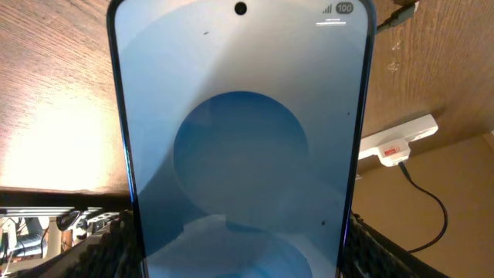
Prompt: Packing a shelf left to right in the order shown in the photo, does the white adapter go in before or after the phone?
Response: after

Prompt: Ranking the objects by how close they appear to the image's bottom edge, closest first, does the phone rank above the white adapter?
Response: no

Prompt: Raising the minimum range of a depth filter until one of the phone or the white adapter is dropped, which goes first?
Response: the phone

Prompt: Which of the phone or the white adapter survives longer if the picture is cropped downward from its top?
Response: the white adapter

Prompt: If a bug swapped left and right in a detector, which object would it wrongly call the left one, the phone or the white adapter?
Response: the white adapter

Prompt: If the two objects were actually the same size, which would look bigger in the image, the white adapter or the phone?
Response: the phone

